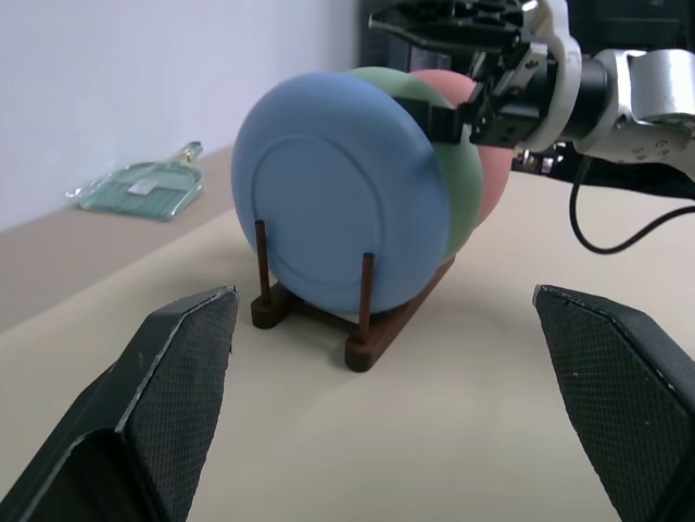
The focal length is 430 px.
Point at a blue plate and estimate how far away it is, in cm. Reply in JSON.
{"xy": [337, 168], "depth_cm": 27.8}
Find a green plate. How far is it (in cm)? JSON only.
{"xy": [459, 160], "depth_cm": 31.5}
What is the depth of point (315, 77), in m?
0.281
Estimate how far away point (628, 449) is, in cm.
6.8
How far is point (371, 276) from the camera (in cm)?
29.9
